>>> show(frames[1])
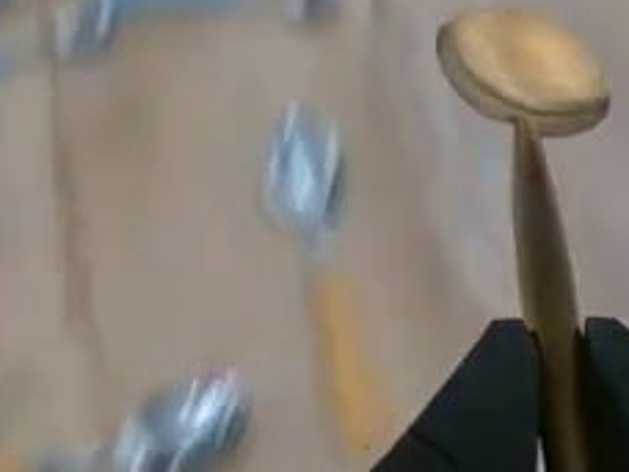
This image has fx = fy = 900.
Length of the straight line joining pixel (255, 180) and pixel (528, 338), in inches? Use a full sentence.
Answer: Pixel (255, 180) and pixel (528, 338) are 16.4 inches apart.
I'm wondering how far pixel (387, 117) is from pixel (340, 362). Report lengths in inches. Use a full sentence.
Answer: Measured point to point, pixel (340, 362) and pixel (387, 117) are 6.5 inches apart.
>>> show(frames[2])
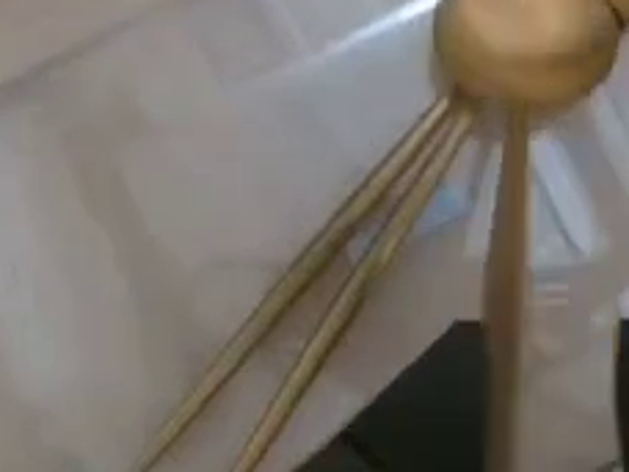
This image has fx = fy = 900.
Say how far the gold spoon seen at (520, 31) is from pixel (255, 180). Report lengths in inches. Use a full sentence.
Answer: The real-world distance between the gold spoon seen at (520, 31) and pixel (255, 180) is approximately 3.4 inches.
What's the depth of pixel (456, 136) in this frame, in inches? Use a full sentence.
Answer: Pixel (456, 136) has a depth from the camera of 10.1 inches.
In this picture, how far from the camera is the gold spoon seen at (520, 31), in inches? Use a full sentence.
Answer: In camera coordinates, the gold spoon seen at (520, 31) has a depth of 9.1 inches.
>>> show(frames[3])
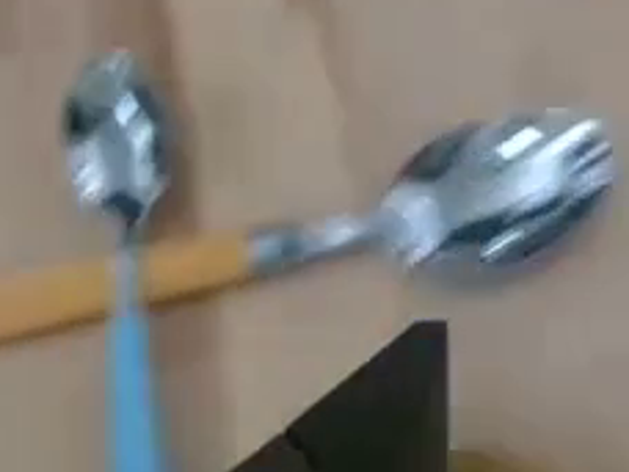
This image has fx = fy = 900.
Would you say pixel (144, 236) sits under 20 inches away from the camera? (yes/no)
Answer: yes
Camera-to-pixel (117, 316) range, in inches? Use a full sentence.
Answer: From the look of it, pixel (117, 316) is 9.9 inches from the camera.
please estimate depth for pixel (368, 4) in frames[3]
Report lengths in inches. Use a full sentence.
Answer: In camera coordinates, pixel (368, 4) in frames[3] has a depth of 10.3 inches.
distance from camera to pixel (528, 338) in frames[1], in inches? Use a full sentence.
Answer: The depth at pixel (528, 338) in frames[1] is 3.8 inches.
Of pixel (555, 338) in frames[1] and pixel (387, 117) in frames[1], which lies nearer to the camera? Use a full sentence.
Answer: From the camera's viewpoint, the closer of pixel (555, 338) in frames[1] and pixel (387, 117) in frames[1] is pixel (555, 338) in frames[1].
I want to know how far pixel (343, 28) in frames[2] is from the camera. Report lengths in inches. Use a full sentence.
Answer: From the look of it, pixel (343, 28) in frames[2] is 10.3 inches from the camera.
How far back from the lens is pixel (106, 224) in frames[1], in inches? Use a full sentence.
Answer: The estimated depth of pixel (106, 224) in frames[1] from the camera is 19.3 inches.
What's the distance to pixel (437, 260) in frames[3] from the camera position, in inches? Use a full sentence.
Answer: Measured from the camera, pixel (437, 260) in frames[3] is 9.2 inches away.
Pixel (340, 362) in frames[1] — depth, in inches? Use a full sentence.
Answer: Pixel (340, 362) in frames[1] lies at roughly 17.5 inches from the camera.
